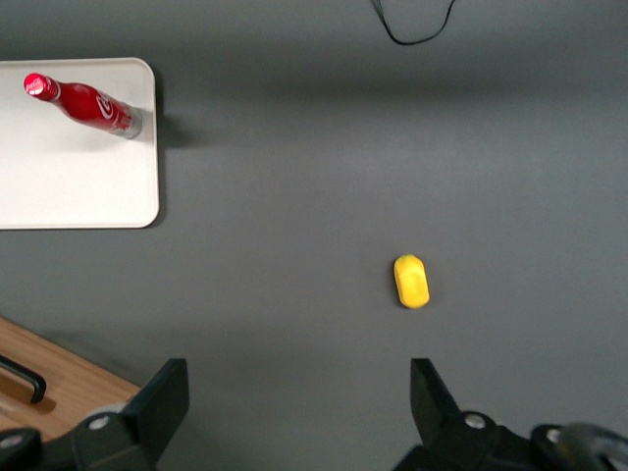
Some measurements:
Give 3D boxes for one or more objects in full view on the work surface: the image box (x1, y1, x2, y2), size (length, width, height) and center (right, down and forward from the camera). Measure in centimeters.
1. yellow computer mouse: [393, 254, 430, 308]; [7.9, 4.4, 4.9]; [14.6, 6.9, 57.9] cm

